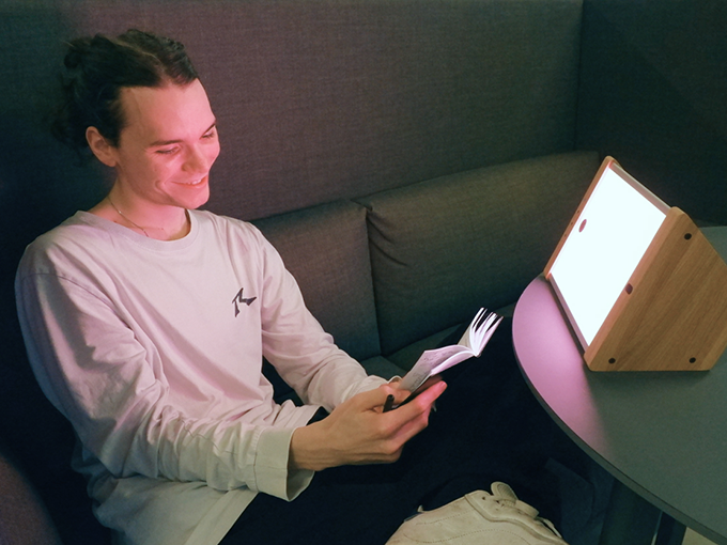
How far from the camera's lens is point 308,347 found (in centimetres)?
124

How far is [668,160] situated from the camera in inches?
77.9

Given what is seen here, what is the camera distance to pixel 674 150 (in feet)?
6.42

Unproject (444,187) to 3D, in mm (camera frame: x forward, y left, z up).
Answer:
(1693, -232, 243)

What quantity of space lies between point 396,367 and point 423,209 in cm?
43

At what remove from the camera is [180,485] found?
0.94m

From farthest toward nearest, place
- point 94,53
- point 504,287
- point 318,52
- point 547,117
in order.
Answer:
point 547,117, point 504,287, point 318,52, point 94,53

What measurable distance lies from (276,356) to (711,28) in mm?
1638

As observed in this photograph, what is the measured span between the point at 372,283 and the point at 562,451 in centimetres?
63

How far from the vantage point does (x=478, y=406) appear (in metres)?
1.09

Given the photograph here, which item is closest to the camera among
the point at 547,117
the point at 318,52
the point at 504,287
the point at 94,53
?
the point at 94,53

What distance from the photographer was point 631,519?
0.88m

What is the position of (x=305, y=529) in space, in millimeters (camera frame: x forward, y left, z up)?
(904, 88, -390)

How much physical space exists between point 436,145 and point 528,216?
0.36 metres

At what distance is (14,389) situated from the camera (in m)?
1.05

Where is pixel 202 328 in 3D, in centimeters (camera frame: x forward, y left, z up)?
(108, 29, -10)

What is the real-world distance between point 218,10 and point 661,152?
150cm

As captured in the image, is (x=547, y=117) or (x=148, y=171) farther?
(x=547, y=117)

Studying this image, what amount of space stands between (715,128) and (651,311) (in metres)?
1.33

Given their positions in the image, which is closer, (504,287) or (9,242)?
(9,242)

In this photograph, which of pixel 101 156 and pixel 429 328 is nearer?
pixel 101 156

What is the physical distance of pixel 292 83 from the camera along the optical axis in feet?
4.77

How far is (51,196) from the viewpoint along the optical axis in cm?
116
